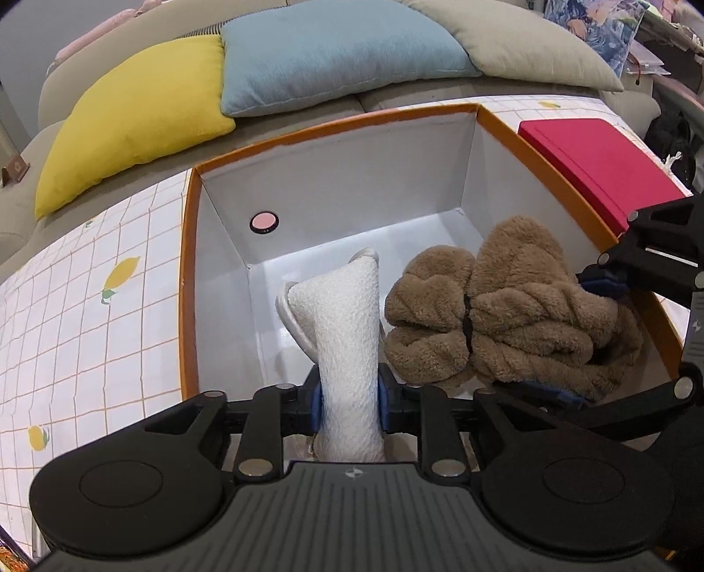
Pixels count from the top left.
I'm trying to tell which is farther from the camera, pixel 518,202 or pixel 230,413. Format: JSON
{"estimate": "pixel 518,202"}
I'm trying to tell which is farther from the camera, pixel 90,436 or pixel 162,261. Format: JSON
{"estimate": "pixel 162,261"}
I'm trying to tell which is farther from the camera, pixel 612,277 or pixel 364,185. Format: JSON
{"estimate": "pixel 364,185"}
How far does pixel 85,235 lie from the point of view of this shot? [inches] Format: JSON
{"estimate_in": 13.9}
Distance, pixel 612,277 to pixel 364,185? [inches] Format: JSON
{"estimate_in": 7.4}
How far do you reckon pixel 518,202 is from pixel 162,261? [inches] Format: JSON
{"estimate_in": 13.2}
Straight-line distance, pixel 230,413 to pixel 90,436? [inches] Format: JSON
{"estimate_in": 10.1}
